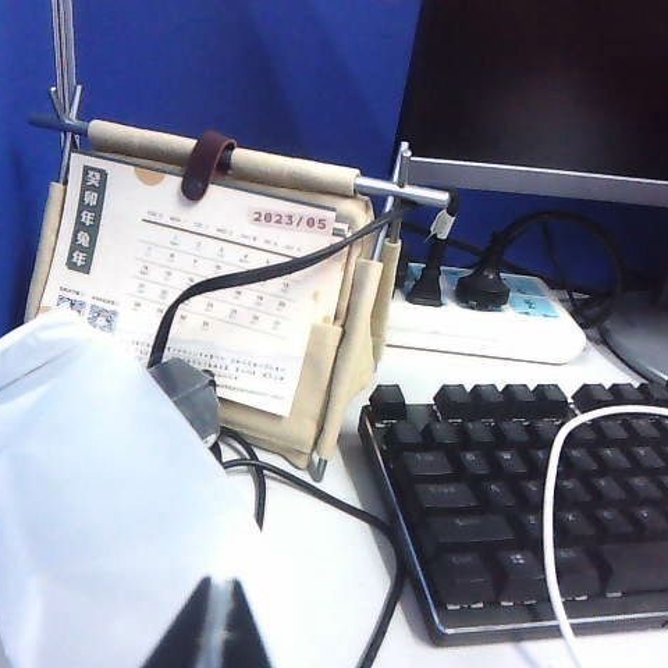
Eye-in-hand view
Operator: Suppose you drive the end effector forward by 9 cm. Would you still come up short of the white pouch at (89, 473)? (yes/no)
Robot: Yes.
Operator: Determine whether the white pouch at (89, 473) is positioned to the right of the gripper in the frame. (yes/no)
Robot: No.
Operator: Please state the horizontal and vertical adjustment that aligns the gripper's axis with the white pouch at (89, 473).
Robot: Left 6.7 cm and down 8.9 cm.
